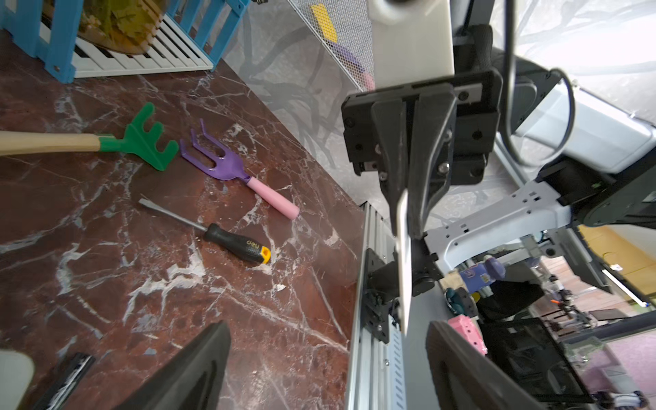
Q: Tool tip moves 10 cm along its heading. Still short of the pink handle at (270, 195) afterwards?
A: Yes.
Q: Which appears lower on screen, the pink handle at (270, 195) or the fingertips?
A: The fingertips.
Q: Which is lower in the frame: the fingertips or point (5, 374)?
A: Point (5, 374).
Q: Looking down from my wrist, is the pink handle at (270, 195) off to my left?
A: Yes.
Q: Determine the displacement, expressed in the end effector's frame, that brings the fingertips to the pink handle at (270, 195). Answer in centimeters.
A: Left by 9.9 cm, down by 8.1 cm, forward by 30.1 cm.
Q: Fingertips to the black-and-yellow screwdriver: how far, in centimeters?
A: Roughly 22.9 cm.
